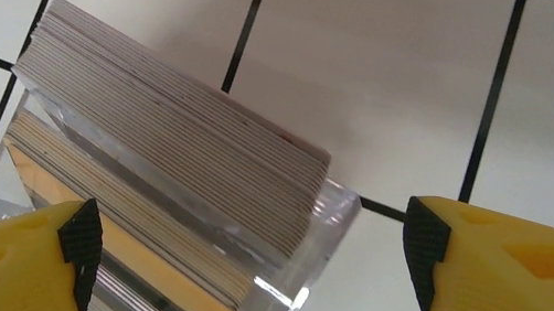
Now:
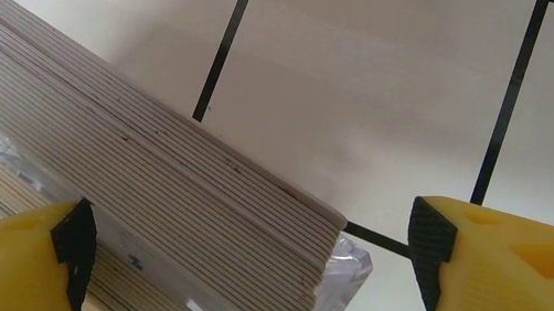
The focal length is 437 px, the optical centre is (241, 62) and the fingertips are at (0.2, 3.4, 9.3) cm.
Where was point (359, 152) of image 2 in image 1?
[360, 134]
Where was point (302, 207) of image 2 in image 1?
[297, 150]
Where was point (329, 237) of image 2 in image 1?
[319, 172]
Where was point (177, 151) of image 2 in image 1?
[198, 110]
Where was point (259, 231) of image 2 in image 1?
[262, 169]
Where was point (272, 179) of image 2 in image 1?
[272, 128]
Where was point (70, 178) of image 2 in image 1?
[116, 135]
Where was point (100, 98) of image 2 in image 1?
[138, 73]
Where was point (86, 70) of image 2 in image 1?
[127, 52]
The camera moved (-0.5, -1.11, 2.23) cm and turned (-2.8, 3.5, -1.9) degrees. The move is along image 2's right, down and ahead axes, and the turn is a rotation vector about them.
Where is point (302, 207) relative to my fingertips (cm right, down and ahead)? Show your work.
Same point in image 1: (297, 150)
Lens distortion: small
Corrected for the turn = (297, 150) rotated by (2.8, -3.5, 1.9) degrees = (267, 129)
Shift in y = 129 - 207 = -78 px
Pixels from centre = 129 - 62 = 67 px
Depth = (focal length * move down - pixels from centre * move ahead) / shift = (437 * (-1.11) - 67 * 2.23) / (-78) = (-485.07 - 149.41) / (-78) = -634.48 / (-78) = 8.1 cm
Right of the camera = (x - centre x) * depth / focal length = (302 - 241) * 8.1 / 437 = 1.1 cm
Down from the camera = (y - centre y) * depth / focal length = (207 - 62) * 8.1 / 437 = 2.7 cm
From the fingertips = (right, down, depth) - fingertips = (1.1, 2.7, 8.1) - (0.2, 3.4, 9.3) = (0.9, -0.7, -1.2) cm
Would closing now pinch that exact spot? maybe
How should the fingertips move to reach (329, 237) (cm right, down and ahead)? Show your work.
Same point in image 1: (319, 172)
Lens distortion: small
Corrected for the turn = (319, 172) rotated by (2.8, -3.5, 1.9) degrees = (288, 151)
Shift in y = 151 - 237 = -86 px
Pixels from centre = 151 - 62 = 89 px
Depth = (focal length * move down - pixels from centre * move ahead) / shift = (437 * (-1.11) - 89 * 2.23) / (-86) = (-485.07 - 198.47) / (-86) = -683.54 / (-86) = 7.9 cm
Right of the camera = (x - centre x) * depth / focal length = (329 - 241) * 7.9 / 437 = 1.6 cm
Down from the camera = (y - centre y) * depth / focal length = (237 - 62) * 7.9 / 437 = 3.2 cm
From the fingertips = (right, down, depth) - fingertips = (1.6, 3.2, 7.9) - (0.2, 3.4, 9.3) = (1.4, -0.2, -1.4) cm
Would closing now pinch that exact spot? yes
